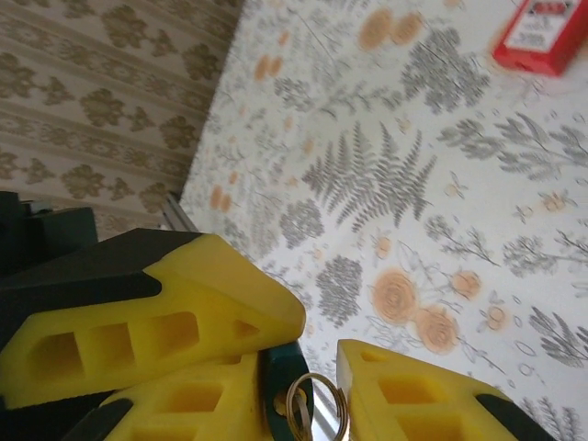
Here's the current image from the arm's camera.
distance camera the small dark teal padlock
8.0 cm or so.
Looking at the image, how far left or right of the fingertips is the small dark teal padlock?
0.4 cm left, approximately.
